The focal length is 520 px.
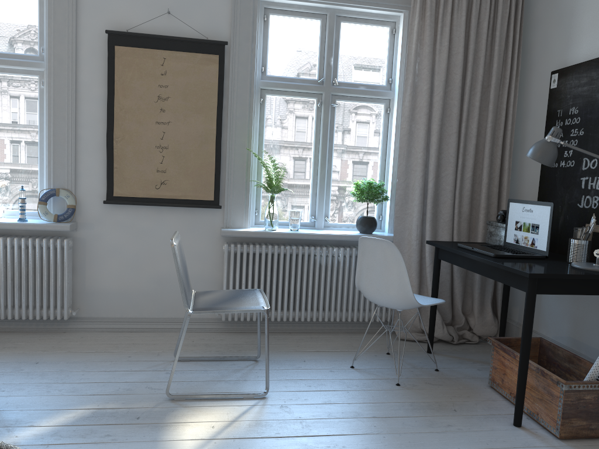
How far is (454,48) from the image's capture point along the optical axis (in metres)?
3.58

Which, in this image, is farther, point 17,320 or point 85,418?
point 17,320

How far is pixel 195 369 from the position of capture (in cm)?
299

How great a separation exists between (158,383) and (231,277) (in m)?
1.01

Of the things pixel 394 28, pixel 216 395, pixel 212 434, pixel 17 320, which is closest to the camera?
pixel 212 434

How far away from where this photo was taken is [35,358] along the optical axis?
3.04 m

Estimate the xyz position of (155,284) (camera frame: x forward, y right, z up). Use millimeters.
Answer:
(3662, -1014, -356)

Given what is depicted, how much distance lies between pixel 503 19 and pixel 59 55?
302 cm

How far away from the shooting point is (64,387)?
104 inches

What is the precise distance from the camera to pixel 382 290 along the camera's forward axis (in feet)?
9.67

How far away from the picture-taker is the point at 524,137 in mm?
3744

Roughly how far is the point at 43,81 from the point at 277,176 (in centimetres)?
168

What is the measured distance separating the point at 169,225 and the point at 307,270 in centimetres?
103

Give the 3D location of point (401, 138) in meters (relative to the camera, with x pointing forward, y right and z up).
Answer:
(3.61, 0.71, 0.66)

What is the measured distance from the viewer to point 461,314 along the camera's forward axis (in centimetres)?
372

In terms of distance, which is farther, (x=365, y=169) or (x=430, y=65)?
(x=365, y=169)

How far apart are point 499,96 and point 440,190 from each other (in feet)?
2.60

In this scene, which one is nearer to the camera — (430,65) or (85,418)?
(85,418)

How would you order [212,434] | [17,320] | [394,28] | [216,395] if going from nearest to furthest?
[212,434]
[216,395]
[17,320]
[394,28]

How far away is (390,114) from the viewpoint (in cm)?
388

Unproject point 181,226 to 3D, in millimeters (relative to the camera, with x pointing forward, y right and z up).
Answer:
(3645, -828, 53)

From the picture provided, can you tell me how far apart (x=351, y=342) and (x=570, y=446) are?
159cm

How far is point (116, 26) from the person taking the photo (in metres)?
3.43
